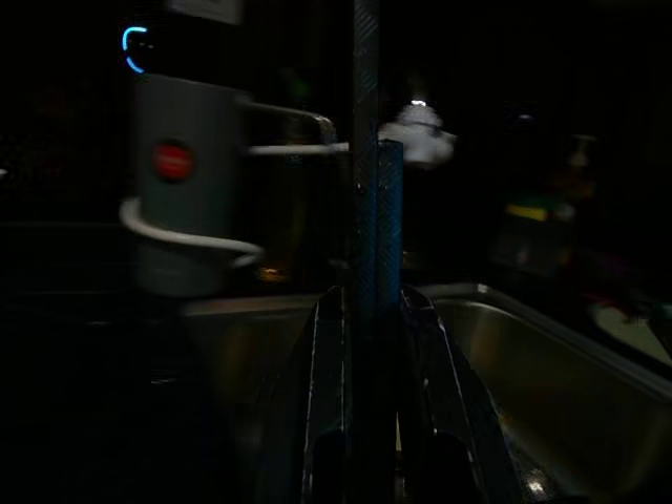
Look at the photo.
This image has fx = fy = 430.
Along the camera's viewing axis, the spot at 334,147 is 49cm out.
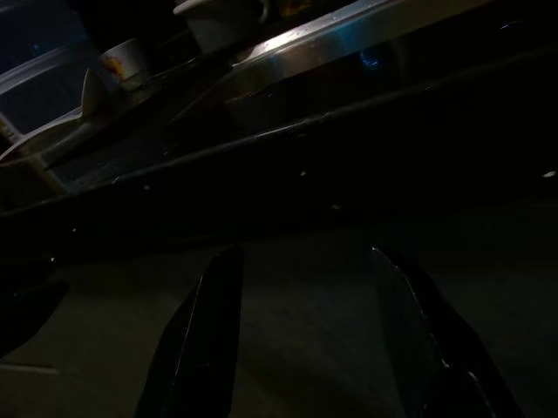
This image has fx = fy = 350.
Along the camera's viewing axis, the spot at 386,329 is 9cm out.
